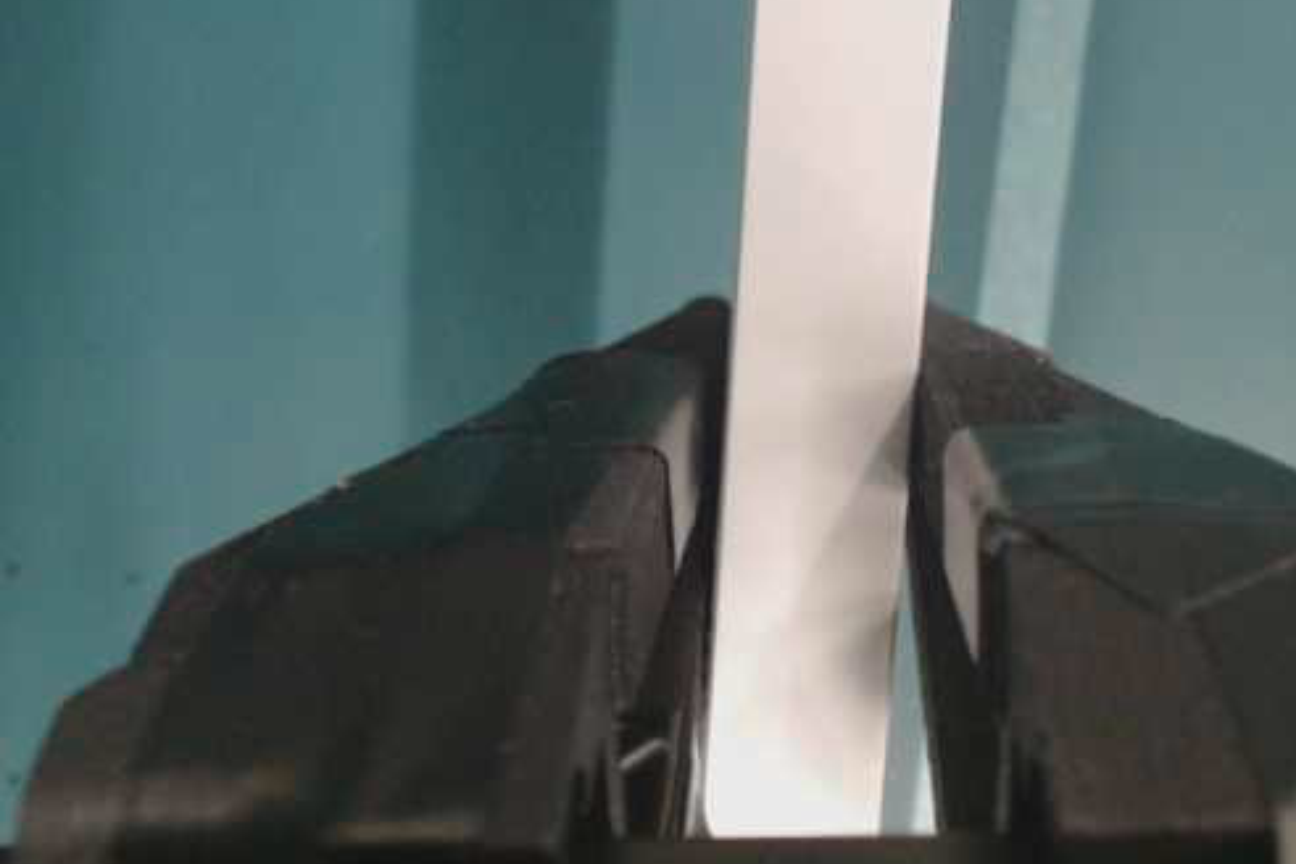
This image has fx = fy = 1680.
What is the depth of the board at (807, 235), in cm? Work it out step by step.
Physical size ~ 1.4 cm
Edges: (740, 231), (929, 243)
Size in pixels = sqrt((929 - 740)**2 + (243 - 231)**2) = 189 px
Depth = focal length * physical size / size in pixels = 1680 * 1.4 / 189 = 12.4 cm
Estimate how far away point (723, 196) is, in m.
0.265
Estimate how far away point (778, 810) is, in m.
0.135
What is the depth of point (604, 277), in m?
0.267
